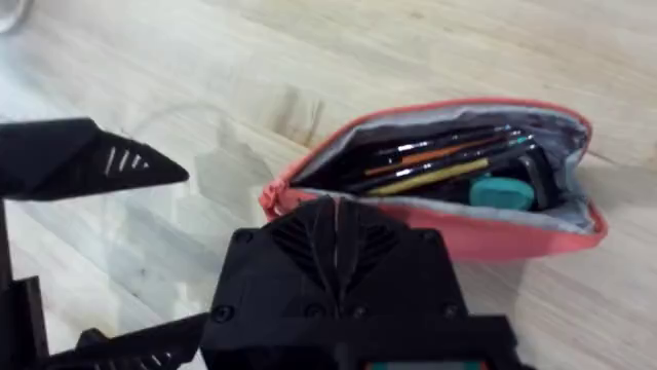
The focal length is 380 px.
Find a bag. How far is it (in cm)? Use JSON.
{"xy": [489, 234], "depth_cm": 22.7}
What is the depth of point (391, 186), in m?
0.286
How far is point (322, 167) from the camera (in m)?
0.255
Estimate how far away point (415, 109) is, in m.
0.220
